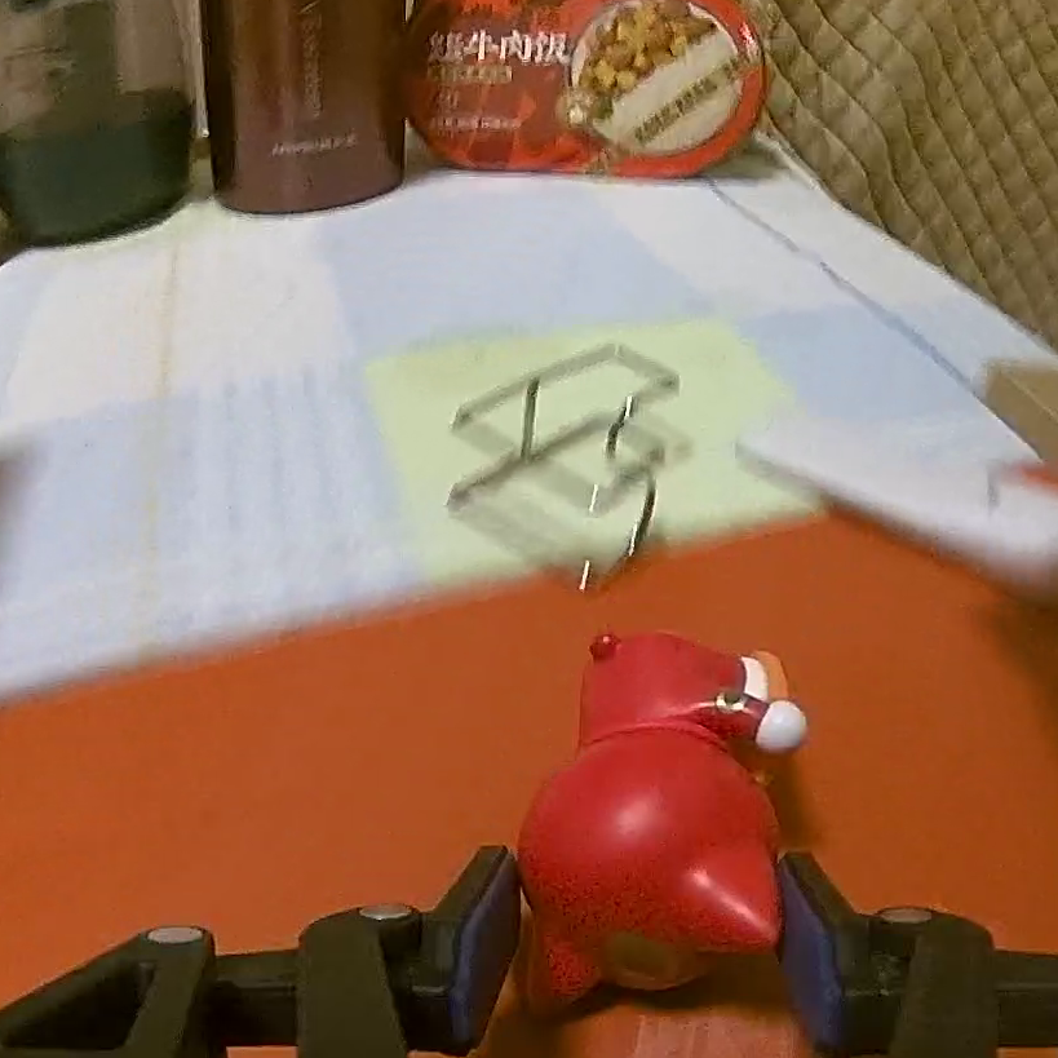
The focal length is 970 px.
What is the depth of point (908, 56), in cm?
59.3
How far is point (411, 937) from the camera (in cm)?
10.9
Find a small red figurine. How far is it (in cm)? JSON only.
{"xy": [650, 841], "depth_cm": 13.5}
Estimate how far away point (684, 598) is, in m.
0.255
